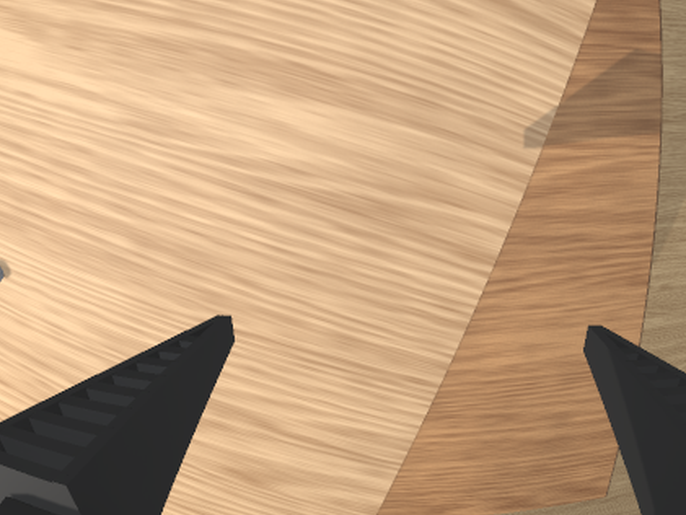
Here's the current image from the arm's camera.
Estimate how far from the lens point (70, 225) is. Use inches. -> 7.7 in
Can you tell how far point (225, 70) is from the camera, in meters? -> 0.163 m
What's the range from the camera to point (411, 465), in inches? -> 8.9 in
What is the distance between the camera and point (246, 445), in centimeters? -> 23.1 cm
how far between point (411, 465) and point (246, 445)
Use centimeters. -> 8.0 cm
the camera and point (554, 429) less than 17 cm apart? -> No
